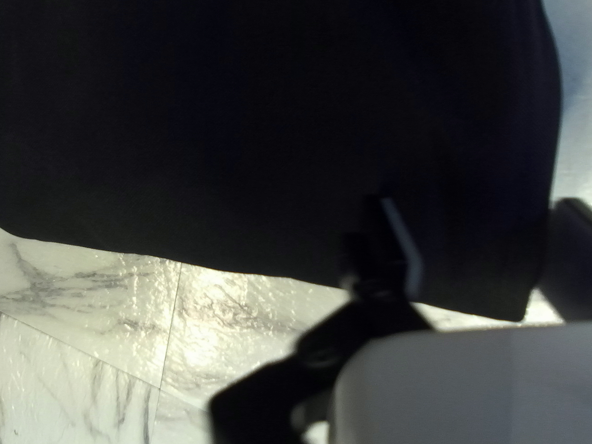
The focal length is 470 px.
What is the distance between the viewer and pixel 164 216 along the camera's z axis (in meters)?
0.19

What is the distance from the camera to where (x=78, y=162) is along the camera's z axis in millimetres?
195

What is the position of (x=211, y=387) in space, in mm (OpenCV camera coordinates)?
(-48, 95, 265)

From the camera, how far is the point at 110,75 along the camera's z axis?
186 millimetres

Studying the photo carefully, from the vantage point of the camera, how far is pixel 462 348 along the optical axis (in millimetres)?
75

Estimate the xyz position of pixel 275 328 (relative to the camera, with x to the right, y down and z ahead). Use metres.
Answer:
(-0.011, 0.055, 0.242)

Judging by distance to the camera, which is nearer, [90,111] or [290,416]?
[290,416]

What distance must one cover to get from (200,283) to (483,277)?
14.5cm

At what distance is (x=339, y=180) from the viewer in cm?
17.0

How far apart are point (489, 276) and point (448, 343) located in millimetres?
97

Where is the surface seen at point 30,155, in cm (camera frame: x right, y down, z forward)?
(-11.8, -3.0, 20.2)

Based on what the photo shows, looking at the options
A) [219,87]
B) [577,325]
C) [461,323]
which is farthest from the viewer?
[461,323]

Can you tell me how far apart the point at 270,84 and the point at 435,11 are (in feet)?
0.20

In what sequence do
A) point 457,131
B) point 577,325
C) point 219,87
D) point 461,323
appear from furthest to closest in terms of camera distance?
point 461,323
point 219,87
point 457,131
point 577,325

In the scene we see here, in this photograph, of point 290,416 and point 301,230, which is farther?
point 301,230

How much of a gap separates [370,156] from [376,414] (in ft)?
0.37

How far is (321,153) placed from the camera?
0.17m

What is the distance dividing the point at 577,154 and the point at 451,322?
0.275 feet

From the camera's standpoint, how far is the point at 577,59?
0.573ft

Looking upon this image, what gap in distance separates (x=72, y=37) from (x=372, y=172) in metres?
0.13

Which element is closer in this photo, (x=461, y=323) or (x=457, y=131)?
(x=457, y=131)

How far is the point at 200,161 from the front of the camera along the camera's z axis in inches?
7.10

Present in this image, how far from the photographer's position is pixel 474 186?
0.513 feet
